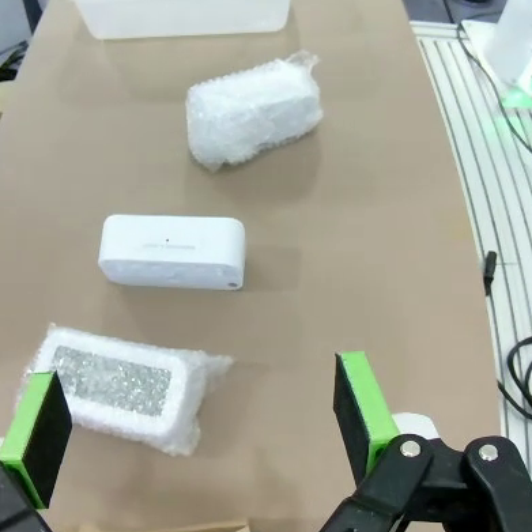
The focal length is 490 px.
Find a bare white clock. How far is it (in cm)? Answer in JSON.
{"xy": [173, 251], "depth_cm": 44.1}
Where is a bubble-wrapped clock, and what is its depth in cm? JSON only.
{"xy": [125, 384], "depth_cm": 40.2}
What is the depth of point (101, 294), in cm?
50.6
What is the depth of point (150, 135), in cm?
60.0
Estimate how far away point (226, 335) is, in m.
0.472
